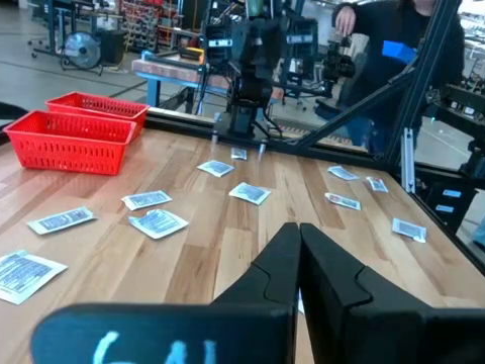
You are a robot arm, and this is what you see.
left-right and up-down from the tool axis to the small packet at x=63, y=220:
Left: 25.4 centimeters and down: 11.1 centimeters
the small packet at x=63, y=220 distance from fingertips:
36.8 centimeters
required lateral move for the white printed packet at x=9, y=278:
Left
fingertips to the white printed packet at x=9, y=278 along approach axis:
14.5 centimeters
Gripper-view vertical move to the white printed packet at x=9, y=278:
Down
